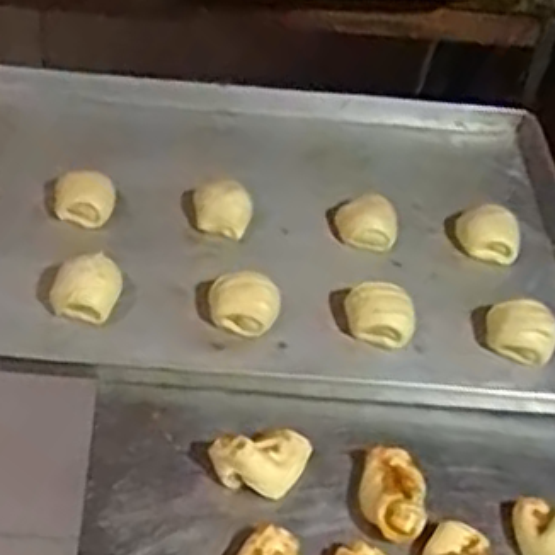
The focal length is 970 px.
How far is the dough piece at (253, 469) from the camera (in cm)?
77.6
